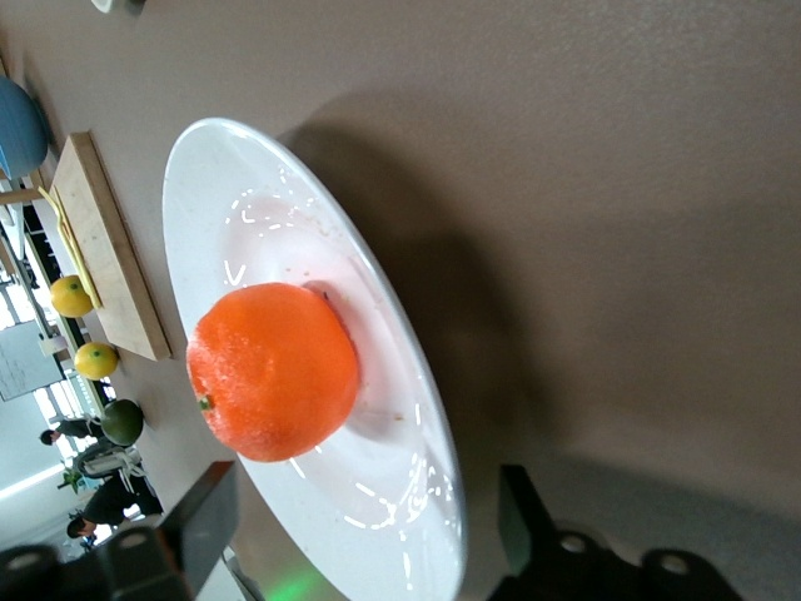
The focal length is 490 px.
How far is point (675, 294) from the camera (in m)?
0.10
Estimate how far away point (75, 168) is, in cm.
48.0
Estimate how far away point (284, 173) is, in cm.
16.5
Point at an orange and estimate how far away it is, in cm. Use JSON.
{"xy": [269, 372], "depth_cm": 17.2}
